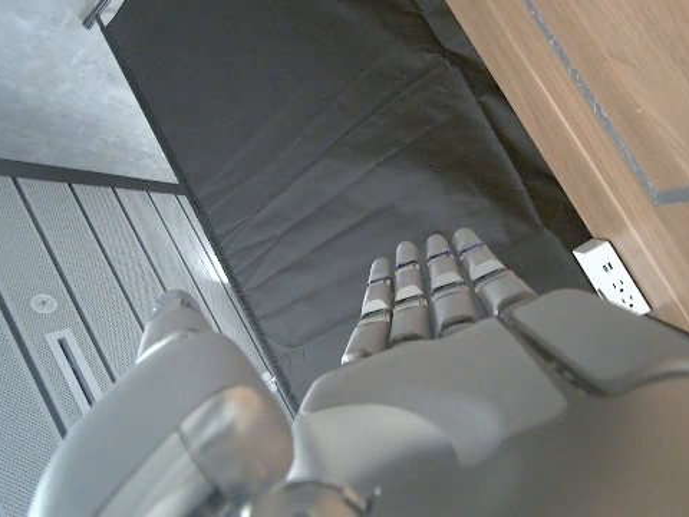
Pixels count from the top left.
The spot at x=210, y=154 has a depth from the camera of 0.94 m.
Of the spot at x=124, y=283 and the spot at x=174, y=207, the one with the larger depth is the spot at x=174, y=207.
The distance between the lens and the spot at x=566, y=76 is 0.44 m.
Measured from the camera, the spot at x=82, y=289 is 1.31 m away.
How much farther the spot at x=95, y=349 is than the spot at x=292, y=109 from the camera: 0.40 m.
